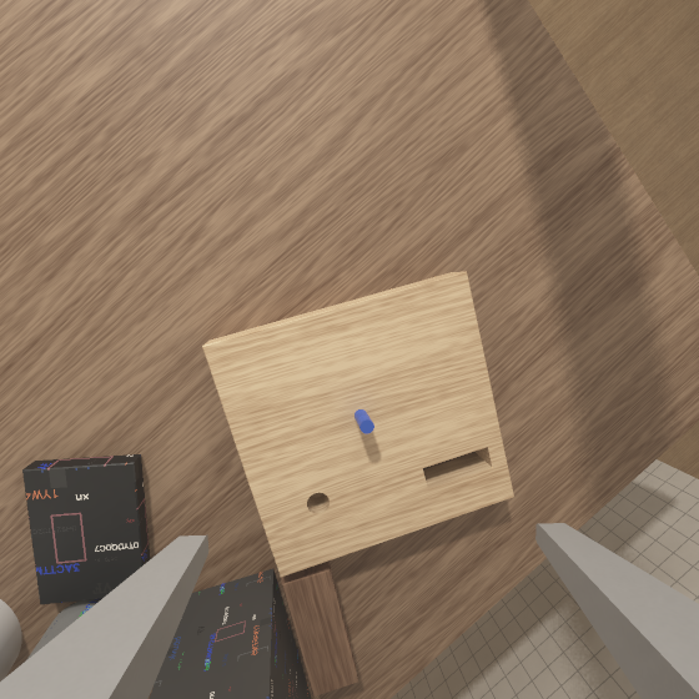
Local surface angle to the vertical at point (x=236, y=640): 0 degrees
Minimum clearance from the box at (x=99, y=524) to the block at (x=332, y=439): 70 millimeters
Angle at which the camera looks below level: 78 degrees
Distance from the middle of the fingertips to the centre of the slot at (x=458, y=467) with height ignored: 132 millimeters
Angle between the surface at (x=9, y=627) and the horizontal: 85 degrees
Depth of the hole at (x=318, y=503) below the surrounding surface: 24 millimeters
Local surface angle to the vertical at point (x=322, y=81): 90 degrees
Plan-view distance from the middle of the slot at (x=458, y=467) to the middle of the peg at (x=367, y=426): 85 millimeters
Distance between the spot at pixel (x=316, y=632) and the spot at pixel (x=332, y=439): 156 millimeters
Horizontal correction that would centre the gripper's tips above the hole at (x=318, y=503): 99 millimeters
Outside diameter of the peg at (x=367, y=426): 9 millimeters
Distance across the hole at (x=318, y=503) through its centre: 16 millimeters
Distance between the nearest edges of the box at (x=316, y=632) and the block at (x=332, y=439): 11 millimeters
